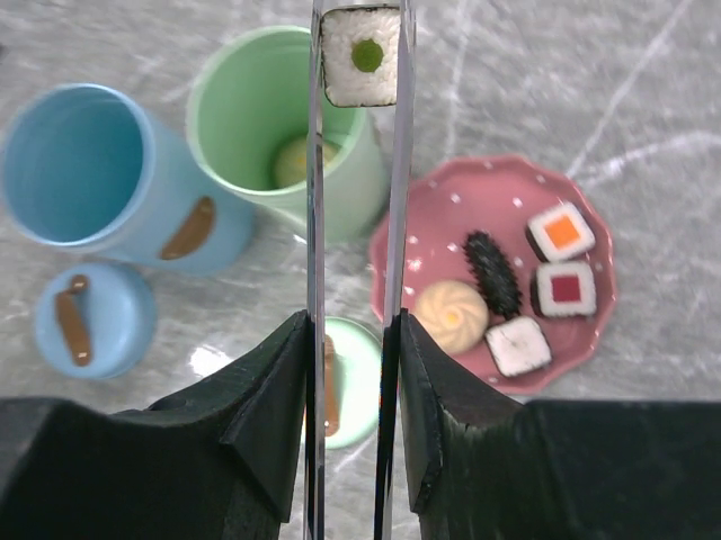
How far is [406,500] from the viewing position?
36.3cm

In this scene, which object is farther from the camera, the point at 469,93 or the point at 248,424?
the point at 469,93

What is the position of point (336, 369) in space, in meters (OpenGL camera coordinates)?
(-0.027, -0.083, -0.361)

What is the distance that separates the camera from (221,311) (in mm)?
407

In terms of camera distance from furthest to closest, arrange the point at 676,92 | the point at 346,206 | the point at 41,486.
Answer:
the point at 676,92 > the point at 346,206 > the point at 41,486

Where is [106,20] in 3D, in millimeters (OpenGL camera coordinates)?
(-279, 262, -466)

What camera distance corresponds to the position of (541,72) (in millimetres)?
398

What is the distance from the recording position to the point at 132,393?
16.07 inches

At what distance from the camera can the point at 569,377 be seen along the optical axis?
0.361m

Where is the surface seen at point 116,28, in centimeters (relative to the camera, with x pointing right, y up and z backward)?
(-26.7, 25.2, -46.3)

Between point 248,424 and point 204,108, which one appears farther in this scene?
point 204,108

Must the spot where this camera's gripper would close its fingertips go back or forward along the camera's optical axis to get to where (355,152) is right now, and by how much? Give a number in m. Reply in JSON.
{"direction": "forward", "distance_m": 0.100}

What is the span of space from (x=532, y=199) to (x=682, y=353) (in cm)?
17.2

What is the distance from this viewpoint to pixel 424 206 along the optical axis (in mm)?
384

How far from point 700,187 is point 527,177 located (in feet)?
0.475

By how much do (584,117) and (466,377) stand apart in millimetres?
376

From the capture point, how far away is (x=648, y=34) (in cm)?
39.0

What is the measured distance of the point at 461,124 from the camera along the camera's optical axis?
0.401 m

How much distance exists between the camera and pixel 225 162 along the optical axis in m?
0.287

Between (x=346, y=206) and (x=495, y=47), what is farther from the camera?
(x=495, y=47)

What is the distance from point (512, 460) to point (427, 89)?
41.3cm

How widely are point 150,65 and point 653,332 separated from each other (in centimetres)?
53.4

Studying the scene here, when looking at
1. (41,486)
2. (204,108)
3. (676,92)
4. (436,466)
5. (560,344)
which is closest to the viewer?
(41,486)

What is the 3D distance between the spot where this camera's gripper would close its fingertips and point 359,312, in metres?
0.242

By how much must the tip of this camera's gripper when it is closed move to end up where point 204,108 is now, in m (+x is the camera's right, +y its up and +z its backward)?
(-0.094, 0.115, -0.117)

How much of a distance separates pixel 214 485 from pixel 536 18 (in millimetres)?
465

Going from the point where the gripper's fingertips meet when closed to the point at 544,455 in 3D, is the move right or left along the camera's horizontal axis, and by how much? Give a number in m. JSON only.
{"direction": "right", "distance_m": 0.019}
